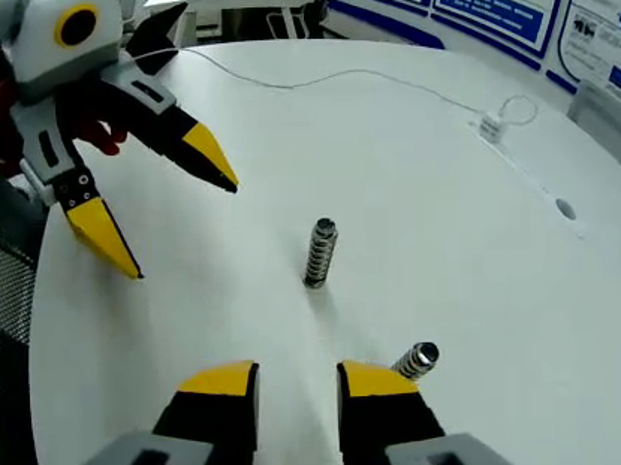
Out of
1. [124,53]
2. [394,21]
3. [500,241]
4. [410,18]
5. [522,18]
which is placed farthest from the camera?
[394,21]

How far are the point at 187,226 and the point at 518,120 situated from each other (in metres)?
0.645

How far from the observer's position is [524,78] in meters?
1.654

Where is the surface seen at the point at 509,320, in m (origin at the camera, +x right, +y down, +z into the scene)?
(0.162, 0.073, 0.214)

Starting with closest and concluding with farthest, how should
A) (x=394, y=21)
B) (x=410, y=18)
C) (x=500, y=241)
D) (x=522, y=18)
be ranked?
(x=500, y=241) < (x=522, y=18) < (x=410, y=18) < (x=394, y=21)

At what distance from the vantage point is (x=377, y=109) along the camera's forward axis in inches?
17.08

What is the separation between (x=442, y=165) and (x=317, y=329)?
259mm

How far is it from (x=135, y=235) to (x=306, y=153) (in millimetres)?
193

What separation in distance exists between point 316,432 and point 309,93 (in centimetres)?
43.8

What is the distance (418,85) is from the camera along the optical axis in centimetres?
53.9

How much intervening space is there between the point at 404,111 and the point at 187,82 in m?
0.353

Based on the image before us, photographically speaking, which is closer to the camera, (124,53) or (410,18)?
(124,53)

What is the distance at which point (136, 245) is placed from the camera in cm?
22.6

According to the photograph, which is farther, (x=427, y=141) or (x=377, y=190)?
(x=427, y=141)

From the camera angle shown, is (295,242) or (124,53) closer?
(124,53)

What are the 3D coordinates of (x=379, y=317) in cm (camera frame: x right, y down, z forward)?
(4.8, 5.9, 21.0)

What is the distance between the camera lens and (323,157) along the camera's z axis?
0.332 meters

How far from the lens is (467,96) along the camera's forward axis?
0.557 meters

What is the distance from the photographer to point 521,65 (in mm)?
1630

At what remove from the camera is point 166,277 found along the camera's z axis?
0.212 meters

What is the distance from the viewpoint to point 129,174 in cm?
28.4

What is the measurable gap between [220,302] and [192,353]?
41 millimetres

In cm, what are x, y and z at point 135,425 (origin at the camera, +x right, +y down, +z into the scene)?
(-10.0, 11.5, 13.9)
